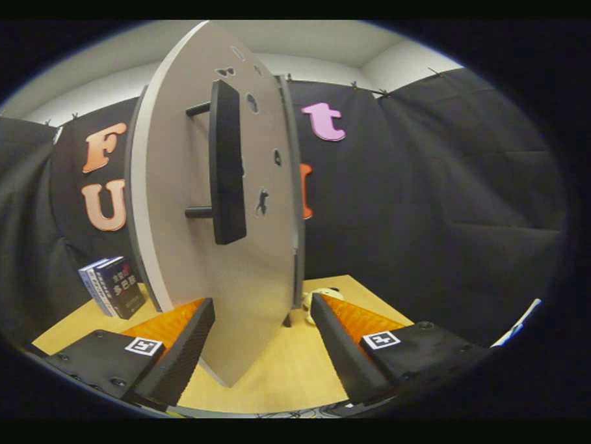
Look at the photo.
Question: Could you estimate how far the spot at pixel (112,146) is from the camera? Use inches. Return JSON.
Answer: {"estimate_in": 26.1}

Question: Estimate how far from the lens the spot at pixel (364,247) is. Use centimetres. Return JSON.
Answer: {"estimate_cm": 100.2}

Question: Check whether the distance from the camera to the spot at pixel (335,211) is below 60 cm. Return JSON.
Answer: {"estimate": false}

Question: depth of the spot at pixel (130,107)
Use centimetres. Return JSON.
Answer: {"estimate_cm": 65.6}

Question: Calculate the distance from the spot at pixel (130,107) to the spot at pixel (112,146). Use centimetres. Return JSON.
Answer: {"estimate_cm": 25.5}

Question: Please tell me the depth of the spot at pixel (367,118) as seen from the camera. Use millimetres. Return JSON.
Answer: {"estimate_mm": 948}

